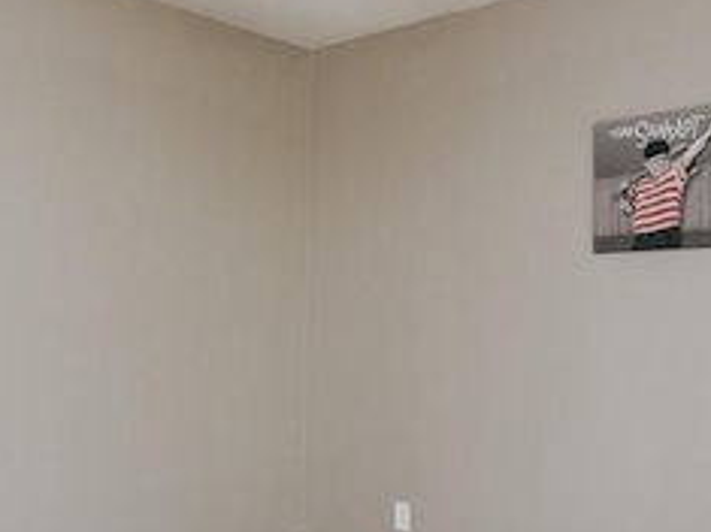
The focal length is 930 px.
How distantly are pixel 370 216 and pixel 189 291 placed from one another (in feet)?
3.02

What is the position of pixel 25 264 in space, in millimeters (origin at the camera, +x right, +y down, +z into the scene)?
(-1245, 0, 3436)

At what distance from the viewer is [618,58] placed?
11.6 feet

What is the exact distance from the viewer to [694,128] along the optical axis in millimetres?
3302

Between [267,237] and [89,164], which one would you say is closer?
[89,164]

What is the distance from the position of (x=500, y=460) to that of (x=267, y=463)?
1162 millimetres

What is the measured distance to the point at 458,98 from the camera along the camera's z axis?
403cm

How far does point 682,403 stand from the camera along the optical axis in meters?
3.30

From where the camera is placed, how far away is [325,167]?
14.9 ft

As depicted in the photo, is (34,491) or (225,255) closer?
(34,491)

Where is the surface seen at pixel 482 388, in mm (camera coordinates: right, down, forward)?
(524, 521, 3883)

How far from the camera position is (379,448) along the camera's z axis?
13.9 ft

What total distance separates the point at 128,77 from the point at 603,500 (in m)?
2.51

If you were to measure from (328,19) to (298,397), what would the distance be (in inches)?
69.5

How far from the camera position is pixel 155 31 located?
12.9ft

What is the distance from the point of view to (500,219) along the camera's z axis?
12.7ft

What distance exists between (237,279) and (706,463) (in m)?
2.12

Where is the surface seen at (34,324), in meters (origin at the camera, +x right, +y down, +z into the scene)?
(-1.22, 0.23, 3.45)

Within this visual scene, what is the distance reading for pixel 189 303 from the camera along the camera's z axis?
4.02 metres

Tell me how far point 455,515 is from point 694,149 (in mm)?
1754
